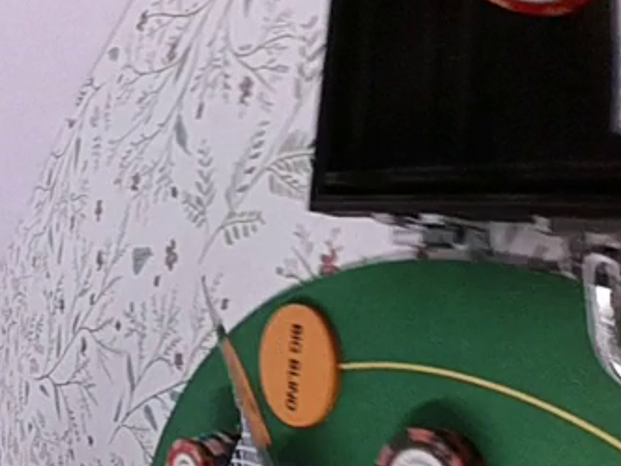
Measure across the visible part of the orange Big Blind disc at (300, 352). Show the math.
Real size ≈ 4.8 cm
Endpoints: (300, 305), (300, 427)
Apparent size = 427 - 305 = 122 px
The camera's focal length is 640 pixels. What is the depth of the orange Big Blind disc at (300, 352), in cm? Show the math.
Depth = focal length * real size / apparent size = 640 * 4.8 / 122 = 25.2 cm
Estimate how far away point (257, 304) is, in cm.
28.5
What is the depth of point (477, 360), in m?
0.19
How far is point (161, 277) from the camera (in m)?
0.36
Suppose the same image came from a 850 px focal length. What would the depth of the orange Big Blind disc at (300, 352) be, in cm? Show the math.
Depth = focal length * real size / apparent size = 850 * 4.8 / 122 = 33.4 cm
